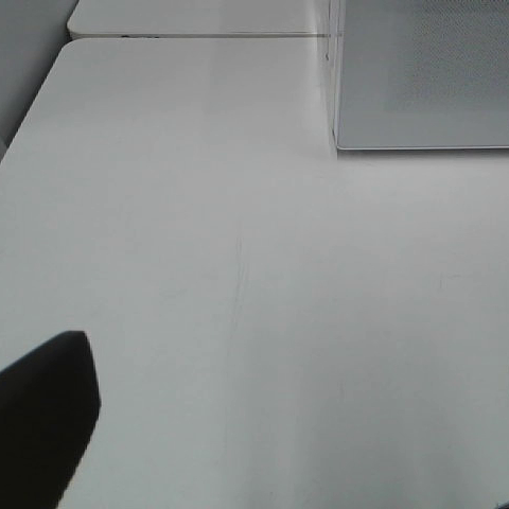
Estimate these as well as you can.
The microwave at column 423, row 73 is positioned to the gripper's right.
Along where the gripper points, the separation between its tips and the microwave at column 423, row 73 is 0.393 m.
In the gripper's frame, the microwave at column 423, row 73 sits relative to its pointing line, up or down, at 0.037 m up.
